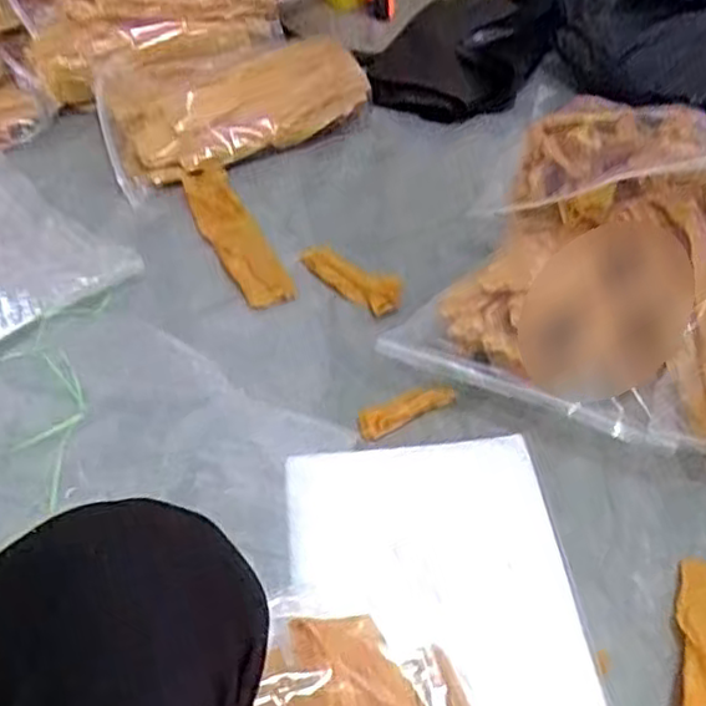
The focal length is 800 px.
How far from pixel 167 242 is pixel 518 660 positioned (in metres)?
0.720

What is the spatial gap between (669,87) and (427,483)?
791 mm

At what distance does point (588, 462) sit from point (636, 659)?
0.226 metres

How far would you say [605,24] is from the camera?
1.318 metres

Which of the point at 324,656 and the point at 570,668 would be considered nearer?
the point at 324,656

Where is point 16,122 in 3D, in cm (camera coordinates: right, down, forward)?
(-49.8, -33.7, 129.3)

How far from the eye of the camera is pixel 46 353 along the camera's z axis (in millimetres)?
961

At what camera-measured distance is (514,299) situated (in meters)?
0.901

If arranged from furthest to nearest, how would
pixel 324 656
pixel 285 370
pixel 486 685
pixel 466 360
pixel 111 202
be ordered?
pixel 111 202, pixel 285 370, pixel 466 360, pixel 486 685, pixel 324 656

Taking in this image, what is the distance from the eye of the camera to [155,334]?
98.5 centimetres

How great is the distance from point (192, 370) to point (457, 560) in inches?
14.99

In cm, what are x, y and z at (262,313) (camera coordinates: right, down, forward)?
(-11.4, -4.8, 105.2)

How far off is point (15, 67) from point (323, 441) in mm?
814

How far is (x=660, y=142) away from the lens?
3.240ft

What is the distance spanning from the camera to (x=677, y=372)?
82.2 cm

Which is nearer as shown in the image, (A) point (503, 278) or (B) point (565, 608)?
(B) point (565, 608)

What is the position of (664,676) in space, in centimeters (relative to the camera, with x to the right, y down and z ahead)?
(27.8, 28.8, 67.3)

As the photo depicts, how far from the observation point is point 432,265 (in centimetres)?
109.1

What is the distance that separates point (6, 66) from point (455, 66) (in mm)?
703

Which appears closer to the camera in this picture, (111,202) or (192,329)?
(192,329)

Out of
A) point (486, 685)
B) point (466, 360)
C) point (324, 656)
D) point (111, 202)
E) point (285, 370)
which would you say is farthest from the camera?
point (111, 202)

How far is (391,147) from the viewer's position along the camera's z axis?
1.292 meters

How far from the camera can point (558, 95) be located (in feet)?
4.418
